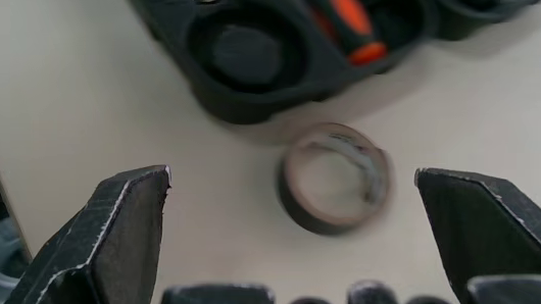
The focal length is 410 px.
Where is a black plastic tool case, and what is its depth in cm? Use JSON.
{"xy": [310, 69], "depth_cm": 19.5}
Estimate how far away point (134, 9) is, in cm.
21.6
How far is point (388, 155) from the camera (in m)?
0.209
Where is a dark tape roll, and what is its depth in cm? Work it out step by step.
Location: (336, 138)
Edges: (291, 146), (374, 216)
Size in pixels = √((374 - 291)² + (216 - 146)²) = 109 px
True size ≈ 5.0 cm
Depth = focal length · true size / size in pixels = 410 · 5.0 / 109 = 18.8 cm
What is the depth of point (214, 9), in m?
0.204
